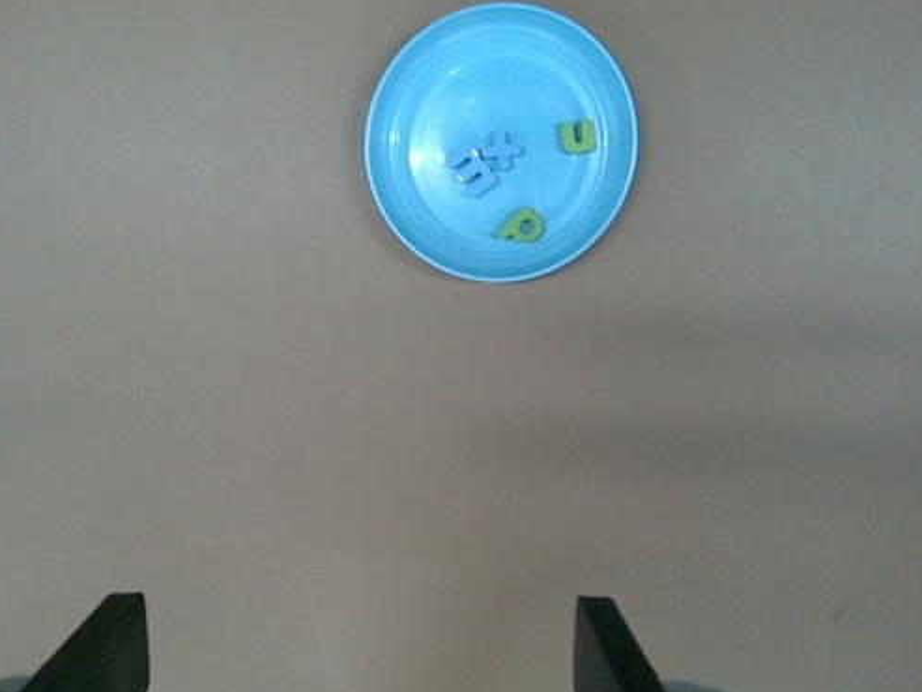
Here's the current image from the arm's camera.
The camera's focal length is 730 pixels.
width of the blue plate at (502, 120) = 19.9 cm
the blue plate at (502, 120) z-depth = 54.8 cm
